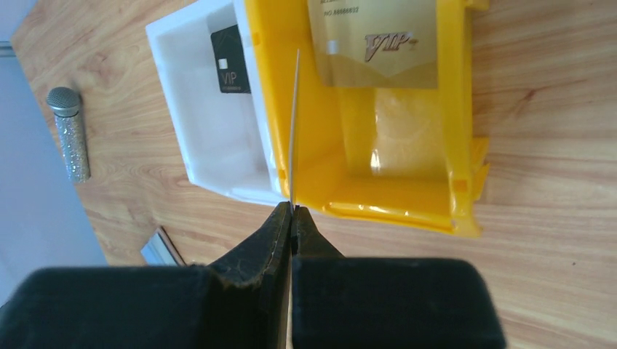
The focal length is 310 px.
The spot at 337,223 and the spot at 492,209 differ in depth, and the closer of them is the spot at 492,209.
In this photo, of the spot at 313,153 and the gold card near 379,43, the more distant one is the spot at 313,153.
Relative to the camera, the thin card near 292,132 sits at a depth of 20.9 centimetres.
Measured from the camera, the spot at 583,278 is 20.0 centimetres away.
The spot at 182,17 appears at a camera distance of 22.8 centimetres.
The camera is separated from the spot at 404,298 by 3.1 centimetres.
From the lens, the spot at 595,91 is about 16.7 centimetres away.
